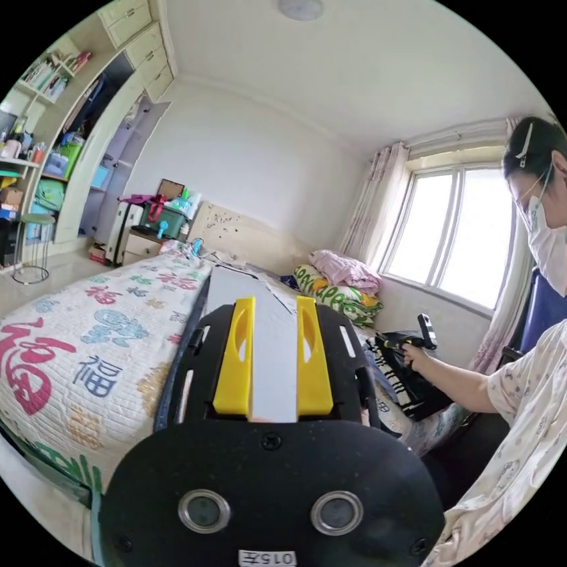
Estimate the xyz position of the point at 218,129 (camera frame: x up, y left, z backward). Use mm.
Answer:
(2922, 1179, -2733)

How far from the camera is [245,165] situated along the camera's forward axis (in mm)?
3044

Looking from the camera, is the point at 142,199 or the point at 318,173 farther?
the point at 318,173

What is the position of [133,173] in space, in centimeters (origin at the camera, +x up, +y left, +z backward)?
(211.2, 275.9, -245.3)

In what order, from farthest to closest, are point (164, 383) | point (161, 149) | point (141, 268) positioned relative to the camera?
point (161, 149)
point (141, 268)
point (164, 383)

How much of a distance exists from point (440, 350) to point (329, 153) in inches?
155.80

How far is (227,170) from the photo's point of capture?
2984mm

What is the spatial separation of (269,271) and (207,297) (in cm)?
242.7

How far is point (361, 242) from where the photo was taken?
3.08 meters

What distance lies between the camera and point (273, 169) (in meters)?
3.19

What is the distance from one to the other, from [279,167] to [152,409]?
3836mm

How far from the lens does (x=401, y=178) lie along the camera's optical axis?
8.808 ft

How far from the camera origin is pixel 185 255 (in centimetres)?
218.7

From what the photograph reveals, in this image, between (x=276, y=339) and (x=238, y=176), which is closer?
(x=276, y=339)

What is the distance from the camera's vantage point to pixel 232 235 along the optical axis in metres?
3.23

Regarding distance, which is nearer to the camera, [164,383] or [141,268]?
[164,383]

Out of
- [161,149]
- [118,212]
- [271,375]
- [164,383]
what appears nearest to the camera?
[164,383]

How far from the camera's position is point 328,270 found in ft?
8.32

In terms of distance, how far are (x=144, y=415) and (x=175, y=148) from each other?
13.140 ft

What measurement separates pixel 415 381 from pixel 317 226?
3375mm

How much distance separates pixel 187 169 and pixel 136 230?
1.49m

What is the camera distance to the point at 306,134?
317.1 centimetres

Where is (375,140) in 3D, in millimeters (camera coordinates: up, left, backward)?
(2919, -1889, -2928)
